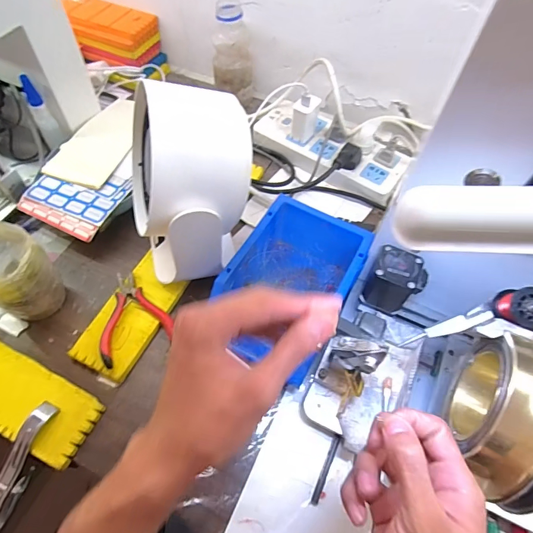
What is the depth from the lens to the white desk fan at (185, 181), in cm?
38.2
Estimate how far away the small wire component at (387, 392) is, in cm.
38.0
